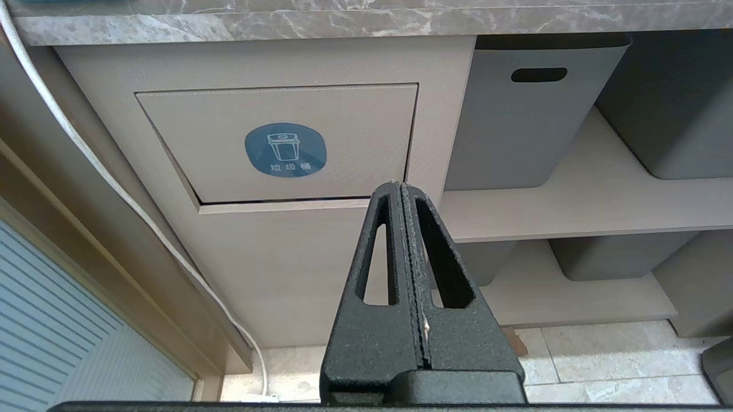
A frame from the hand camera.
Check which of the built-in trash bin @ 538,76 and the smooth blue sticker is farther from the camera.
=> the built-in trash bin
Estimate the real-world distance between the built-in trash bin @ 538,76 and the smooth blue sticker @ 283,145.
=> about 0.382 m
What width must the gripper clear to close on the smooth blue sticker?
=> about 0.099 m
